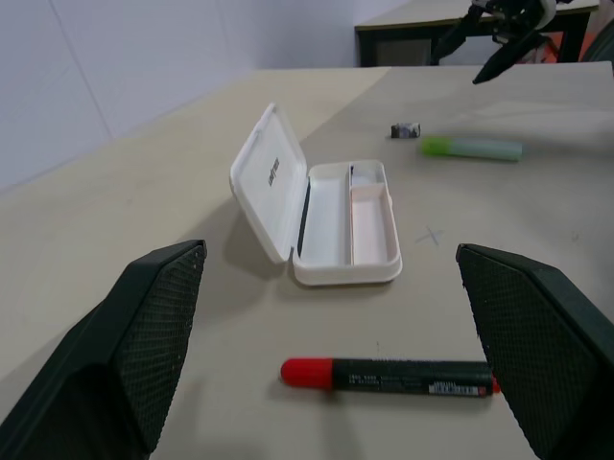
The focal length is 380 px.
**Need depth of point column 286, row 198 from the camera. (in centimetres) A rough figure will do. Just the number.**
32

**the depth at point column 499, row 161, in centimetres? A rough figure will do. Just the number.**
41

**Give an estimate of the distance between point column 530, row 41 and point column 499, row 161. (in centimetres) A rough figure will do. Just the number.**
13

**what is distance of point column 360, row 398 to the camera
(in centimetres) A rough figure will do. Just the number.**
19

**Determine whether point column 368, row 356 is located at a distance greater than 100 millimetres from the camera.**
yes

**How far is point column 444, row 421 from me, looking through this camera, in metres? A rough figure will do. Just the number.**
0.18

